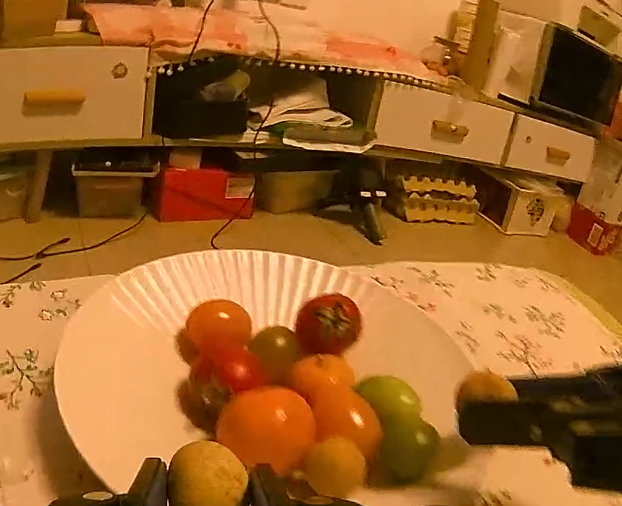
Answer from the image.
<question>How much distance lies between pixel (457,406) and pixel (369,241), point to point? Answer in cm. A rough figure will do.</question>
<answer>About 114 cm.</answer>
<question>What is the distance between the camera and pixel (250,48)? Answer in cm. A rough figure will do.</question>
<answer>112 cm or so.</answer>
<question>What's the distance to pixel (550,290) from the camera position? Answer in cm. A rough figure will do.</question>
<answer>Depth: 50 cm.</answer>
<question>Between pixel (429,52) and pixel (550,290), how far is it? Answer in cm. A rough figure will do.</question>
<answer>Around 124 cm, point to point.</answer>
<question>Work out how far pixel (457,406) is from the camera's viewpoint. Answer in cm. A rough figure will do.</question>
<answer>22 cm or so.</answer>
